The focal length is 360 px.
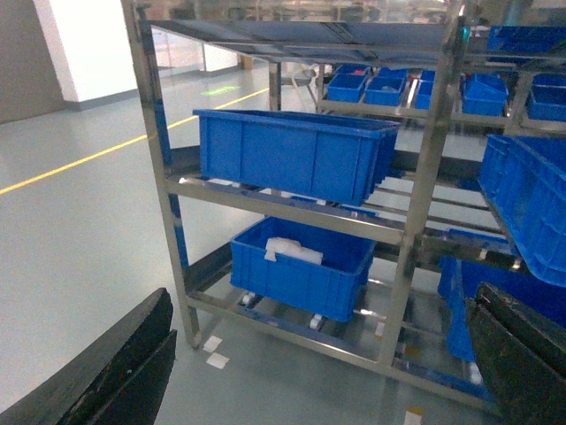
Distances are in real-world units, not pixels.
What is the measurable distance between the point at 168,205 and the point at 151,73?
0.333 meters

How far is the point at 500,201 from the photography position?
850 mm

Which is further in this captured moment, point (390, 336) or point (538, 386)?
point (390, 336)

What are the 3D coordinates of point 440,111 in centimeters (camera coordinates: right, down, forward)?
(25.4, -18.6, 60.6)

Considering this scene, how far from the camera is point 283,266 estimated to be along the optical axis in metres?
1.075

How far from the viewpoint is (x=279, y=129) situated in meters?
0.819

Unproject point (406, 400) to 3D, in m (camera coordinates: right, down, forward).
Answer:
(0.361, 0.568, 1.118)

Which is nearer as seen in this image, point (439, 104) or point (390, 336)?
point (439, 104)

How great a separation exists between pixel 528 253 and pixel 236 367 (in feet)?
3.157

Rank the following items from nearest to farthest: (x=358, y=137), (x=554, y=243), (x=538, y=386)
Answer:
(x=538, y=386), (x=554, y=243), (x=358, y=137)

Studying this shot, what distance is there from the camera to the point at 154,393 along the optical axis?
3.46 inches

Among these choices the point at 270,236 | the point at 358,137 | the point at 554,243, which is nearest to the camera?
the point at 554,243

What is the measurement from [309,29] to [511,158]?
538mm

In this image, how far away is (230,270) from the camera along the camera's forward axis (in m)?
1.374

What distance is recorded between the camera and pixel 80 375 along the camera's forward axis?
0.068m

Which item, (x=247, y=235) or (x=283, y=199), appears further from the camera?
(x=247, y=235)

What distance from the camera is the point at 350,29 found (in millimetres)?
703

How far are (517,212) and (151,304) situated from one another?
2.614ft

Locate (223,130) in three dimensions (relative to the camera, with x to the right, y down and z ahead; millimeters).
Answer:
(-168, -221, 879)

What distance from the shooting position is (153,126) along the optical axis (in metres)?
0.866

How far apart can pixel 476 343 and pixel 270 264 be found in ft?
3.286

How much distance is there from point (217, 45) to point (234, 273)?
0.700m

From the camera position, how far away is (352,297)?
104.9 cm
